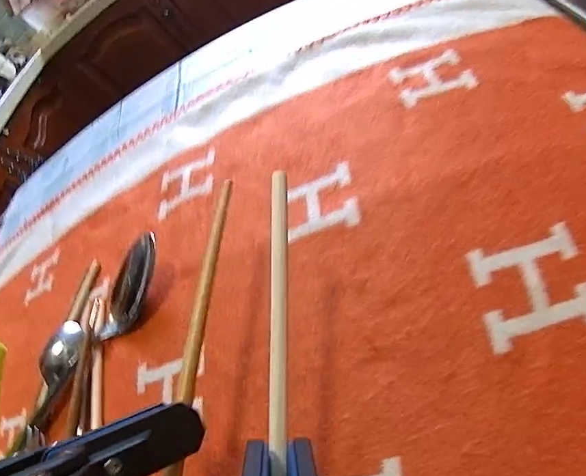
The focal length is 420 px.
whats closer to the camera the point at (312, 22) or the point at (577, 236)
The point at (577, 236)

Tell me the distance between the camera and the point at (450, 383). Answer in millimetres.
135 mm

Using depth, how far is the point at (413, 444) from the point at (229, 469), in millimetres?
78 mm

